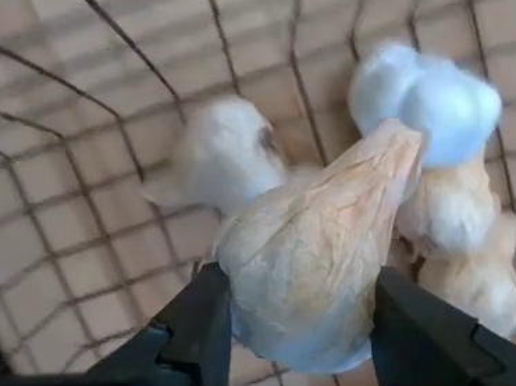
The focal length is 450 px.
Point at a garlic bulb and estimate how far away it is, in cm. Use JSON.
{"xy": [306, 261], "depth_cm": 9.1}
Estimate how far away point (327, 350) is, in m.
0.094
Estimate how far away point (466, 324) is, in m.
0.072
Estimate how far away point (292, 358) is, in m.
0.096
